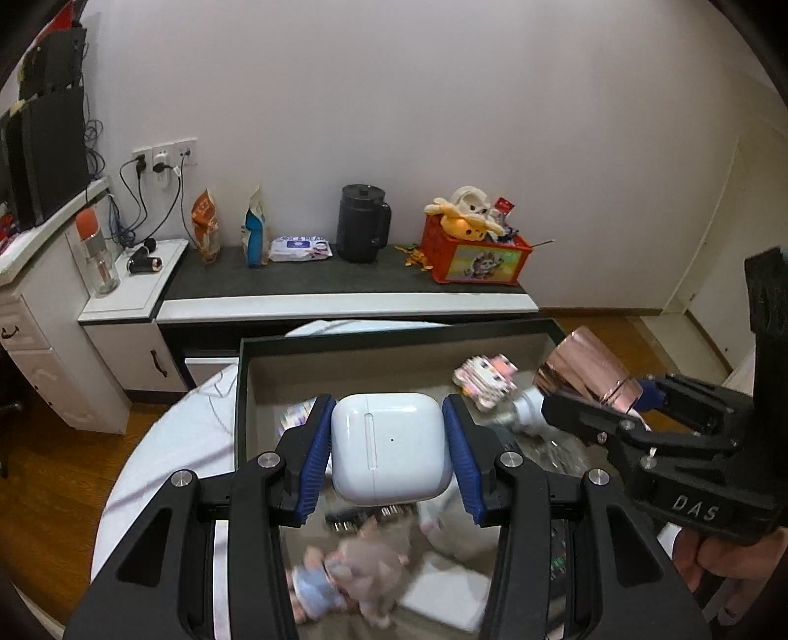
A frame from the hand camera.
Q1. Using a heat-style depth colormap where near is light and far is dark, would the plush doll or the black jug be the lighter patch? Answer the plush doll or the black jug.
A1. the plush doll

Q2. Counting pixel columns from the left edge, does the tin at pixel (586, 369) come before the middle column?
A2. no

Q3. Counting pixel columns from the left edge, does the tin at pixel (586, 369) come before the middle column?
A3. no

